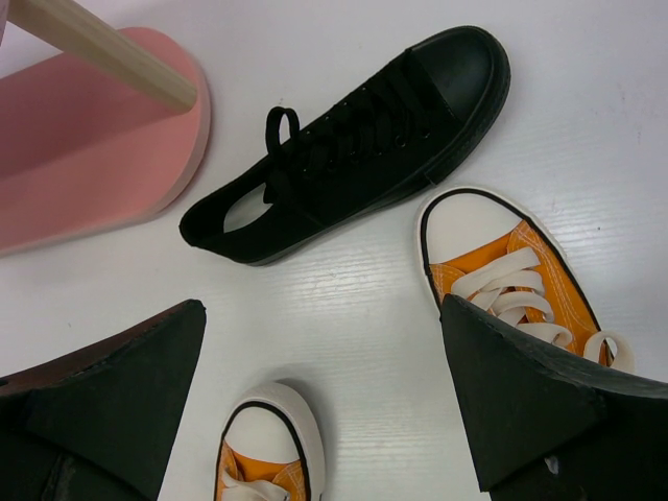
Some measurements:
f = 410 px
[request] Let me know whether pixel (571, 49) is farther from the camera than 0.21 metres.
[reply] yes
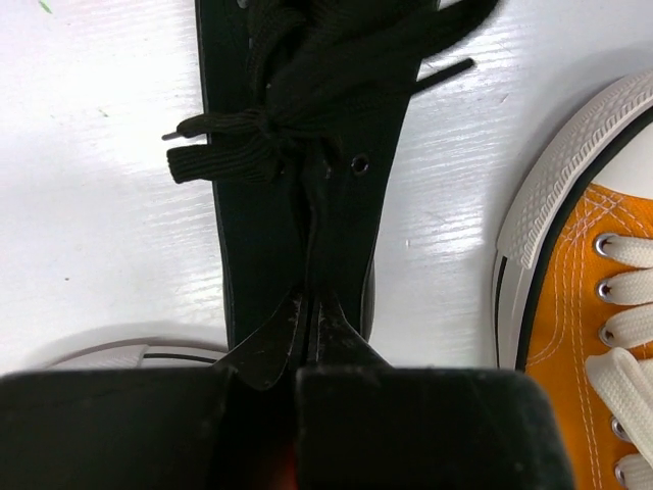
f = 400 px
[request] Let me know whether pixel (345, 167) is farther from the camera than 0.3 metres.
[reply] no
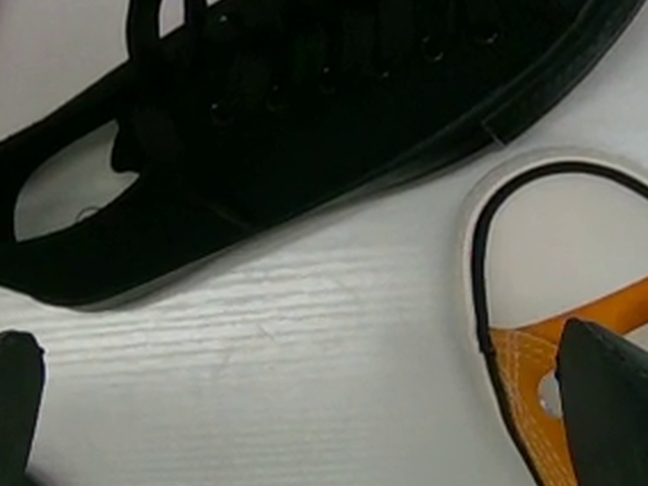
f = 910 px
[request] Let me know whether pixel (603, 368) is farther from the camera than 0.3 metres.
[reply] no
